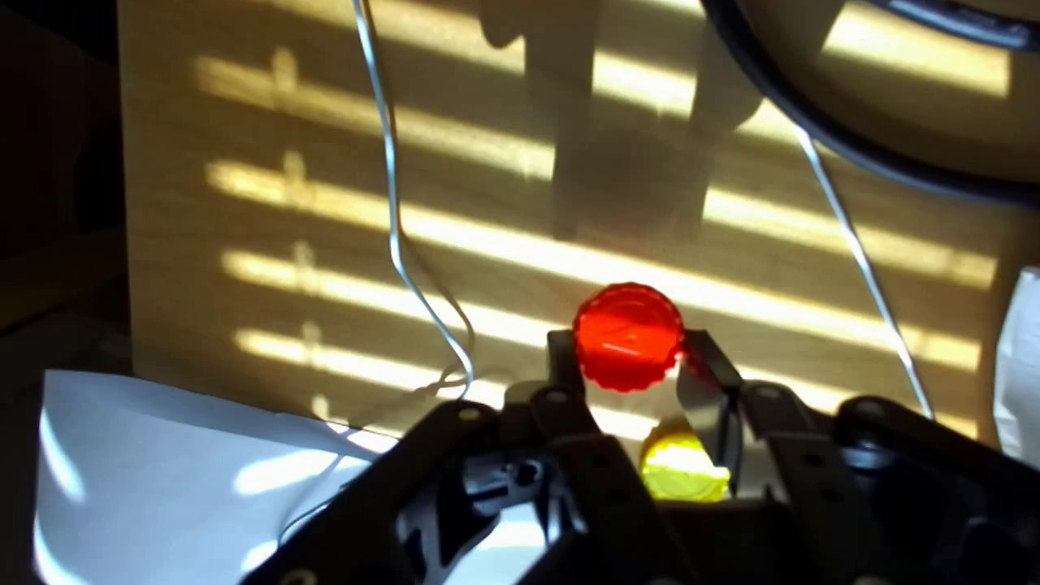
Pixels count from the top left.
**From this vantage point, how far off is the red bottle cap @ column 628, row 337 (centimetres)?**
15.7

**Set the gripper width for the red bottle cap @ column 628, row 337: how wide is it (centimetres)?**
2.9

